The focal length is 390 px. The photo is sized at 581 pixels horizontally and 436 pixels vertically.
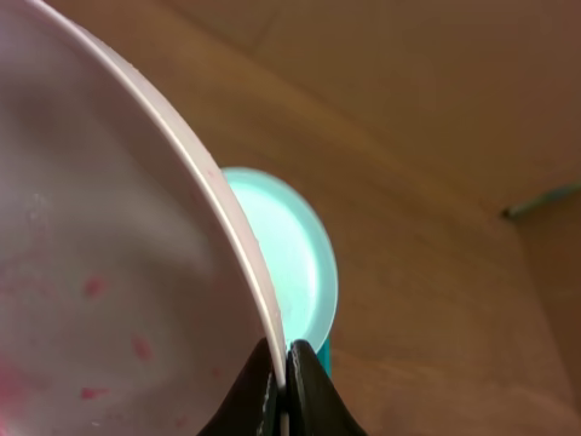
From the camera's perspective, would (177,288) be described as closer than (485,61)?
Yes

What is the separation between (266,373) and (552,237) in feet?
3.023

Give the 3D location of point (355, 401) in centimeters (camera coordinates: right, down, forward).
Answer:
(6.6, 18.8, 40.3)

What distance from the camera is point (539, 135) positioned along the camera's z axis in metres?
0.711

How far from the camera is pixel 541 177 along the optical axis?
0.814m

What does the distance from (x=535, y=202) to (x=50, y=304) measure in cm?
97.2

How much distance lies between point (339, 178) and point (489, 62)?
282 mm

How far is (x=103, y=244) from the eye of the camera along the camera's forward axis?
0.122m

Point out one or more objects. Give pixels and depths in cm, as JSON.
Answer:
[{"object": "white plate", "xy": [57, 230], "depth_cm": 12.7}]

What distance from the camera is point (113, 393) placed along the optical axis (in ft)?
0.439

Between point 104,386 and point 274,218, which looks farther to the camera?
point 274,218

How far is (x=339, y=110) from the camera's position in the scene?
0.644m

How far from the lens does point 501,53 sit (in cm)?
56.8

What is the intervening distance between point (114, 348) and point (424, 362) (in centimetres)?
45.9

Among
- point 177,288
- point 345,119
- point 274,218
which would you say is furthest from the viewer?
point 345,119

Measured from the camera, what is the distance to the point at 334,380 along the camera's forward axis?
39.8 centimetres

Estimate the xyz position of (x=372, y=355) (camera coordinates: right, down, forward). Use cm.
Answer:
(9.3, 15.6, 44.9)

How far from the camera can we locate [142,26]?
0.449 m
